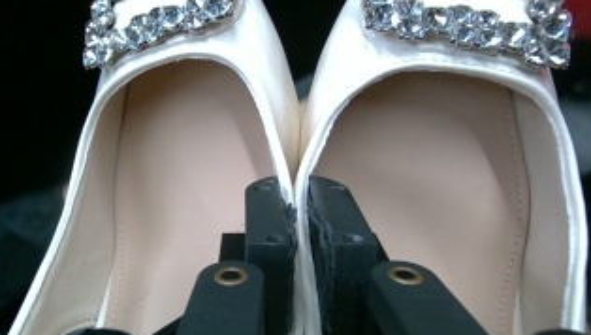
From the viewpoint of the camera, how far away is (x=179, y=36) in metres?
0.14

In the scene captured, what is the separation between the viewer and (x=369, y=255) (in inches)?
3.04

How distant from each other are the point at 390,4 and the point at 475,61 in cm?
2.8

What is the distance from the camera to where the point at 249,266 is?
2.85 inches

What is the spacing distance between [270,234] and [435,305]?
0.03 metres

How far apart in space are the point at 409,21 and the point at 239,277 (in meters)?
0.09

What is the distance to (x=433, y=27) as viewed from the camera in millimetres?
116

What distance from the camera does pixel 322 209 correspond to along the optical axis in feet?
0.29

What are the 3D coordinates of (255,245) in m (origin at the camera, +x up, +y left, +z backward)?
(-0.015, 0.008, -0.077)

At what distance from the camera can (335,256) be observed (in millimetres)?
77

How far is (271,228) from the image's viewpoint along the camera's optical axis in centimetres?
8.3

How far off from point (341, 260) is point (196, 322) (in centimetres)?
3.1

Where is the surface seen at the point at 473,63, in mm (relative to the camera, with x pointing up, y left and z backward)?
(29, -49, -119)

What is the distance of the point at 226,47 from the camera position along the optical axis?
13.2 cm

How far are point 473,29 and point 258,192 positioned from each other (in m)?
0.07

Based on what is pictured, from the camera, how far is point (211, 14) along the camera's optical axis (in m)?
0.13

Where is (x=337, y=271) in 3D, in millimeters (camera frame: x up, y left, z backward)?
(-20, -8, -78)
